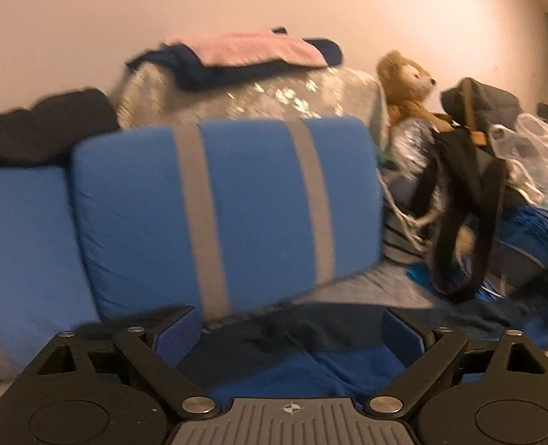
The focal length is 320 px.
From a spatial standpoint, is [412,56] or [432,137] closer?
[432,137]

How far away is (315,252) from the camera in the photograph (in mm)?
538

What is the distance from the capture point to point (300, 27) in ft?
2.486

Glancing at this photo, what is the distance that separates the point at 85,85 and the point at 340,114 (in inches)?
22.71

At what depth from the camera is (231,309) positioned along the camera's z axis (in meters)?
0.474

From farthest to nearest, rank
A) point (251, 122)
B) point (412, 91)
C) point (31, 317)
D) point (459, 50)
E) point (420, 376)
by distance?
point (459, 50) → point (412, 91) → point (251, 122) → point (31, 317) → point (420, 376)

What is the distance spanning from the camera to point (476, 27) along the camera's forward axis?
113.7 cm

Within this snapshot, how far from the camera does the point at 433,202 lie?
0.597 metres

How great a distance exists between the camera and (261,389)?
0.352 m

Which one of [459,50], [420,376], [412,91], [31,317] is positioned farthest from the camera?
[459,50]

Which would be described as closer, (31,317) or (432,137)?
(31,317)

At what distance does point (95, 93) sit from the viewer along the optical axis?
44.2 cm

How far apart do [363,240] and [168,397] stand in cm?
56.9

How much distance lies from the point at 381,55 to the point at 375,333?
91.4 cm

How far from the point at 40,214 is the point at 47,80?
0.367 m

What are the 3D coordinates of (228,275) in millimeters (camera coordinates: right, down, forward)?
(-68, 78, 464)

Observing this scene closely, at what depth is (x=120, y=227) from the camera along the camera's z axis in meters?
0.393

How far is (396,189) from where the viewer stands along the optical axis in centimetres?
62.5

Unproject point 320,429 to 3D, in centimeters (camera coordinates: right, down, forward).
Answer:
(0.8, 4.0, 5.1)

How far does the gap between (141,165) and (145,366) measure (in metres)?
0.387

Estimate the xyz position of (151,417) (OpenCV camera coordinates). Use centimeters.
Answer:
(-2.6, 4.0, 5.3)

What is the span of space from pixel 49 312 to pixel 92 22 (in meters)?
0.587

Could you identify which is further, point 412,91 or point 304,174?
point 412,91
